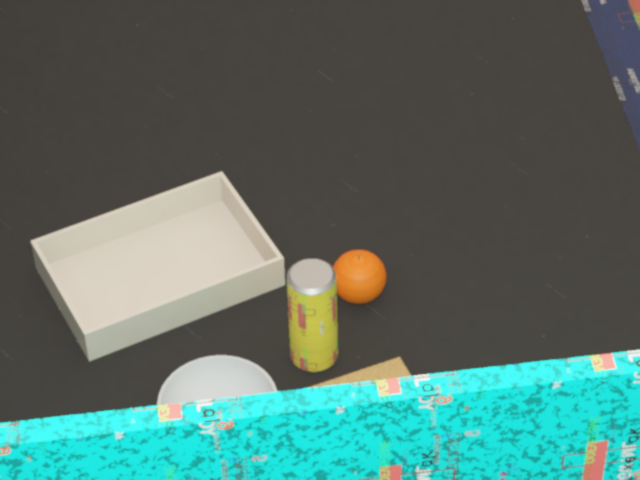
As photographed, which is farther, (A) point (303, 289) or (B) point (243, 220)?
(B) point (243, 220)

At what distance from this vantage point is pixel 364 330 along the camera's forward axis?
2011 millimetres

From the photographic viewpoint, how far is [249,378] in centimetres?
193.5

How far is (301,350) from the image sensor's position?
1943 mm

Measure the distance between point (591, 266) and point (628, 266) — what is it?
43mm

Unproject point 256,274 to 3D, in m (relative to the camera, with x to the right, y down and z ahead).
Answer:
(-0.073, 0.040, 2.028)

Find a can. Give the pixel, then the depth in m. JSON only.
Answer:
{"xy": [312, 314], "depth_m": 1.897}

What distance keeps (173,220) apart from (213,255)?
79mm

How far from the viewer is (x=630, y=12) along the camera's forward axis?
3.448 m

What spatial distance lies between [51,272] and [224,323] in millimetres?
207

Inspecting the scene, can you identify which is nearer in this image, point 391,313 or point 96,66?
point 391,313

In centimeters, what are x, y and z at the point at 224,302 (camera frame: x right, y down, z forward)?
(-11.0, 7.2, 203.2)

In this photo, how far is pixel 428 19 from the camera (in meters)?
2.409

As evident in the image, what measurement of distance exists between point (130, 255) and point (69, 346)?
0.152 metres

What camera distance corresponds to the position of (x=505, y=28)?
2.392 meters

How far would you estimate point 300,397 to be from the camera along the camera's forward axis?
124.1cm

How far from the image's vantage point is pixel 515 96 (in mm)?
2293
